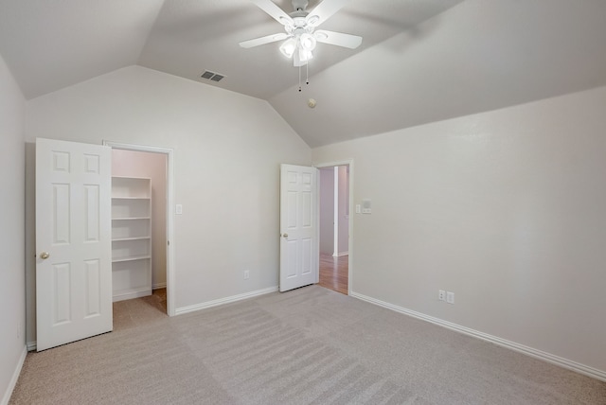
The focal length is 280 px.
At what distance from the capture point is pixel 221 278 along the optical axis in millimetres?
3838

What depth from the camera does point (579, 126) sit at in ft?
7.75

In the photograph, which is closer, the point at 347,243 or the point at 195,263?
the point at 195,263

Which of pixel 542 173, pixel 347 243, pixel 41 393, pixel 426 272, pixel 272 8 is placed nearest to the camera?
pixel 272 8

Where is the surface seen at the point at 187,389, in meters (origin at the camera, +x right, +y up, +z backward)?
(-0.88, -1.42, -2.09)

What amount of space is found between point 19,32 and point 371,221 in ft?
12.3

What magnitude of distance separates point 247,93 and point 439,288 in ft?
11.8

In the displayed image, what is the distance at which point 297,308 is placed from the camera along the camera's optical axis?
146 inches

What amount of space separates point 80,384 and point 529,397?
11.1ft

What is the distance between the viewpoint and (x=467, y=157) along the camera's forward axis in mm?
3021

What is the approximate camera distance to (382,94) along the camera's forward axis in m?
3.20

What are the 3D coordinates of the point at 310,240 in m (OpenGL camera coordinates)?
(0.12, -0.65, -4.70)

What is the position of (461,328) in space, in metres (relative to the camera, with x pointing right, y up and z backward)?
(1.75, -1.39, -3.04)

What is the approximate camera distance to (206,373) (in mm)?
2285

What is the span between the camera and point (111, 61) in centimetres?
274

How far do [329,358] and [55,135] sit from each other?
342cm

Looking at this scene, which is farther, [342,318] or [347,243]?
[347,243]

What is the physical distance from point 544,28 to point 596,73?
613 mm

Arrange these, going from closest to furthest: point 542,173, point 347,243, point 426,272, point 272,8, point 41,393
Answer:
point 272,8
point 41,393
point 542,173
point 426,272
point 347,243

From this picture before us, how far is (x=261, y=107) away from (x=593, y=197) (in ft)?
12.7

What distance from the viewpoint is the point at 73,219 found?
2.75m

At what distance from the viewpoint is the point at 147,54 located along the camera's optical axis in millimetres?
2904

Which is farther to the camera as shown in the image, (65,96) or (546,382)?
(65,96)
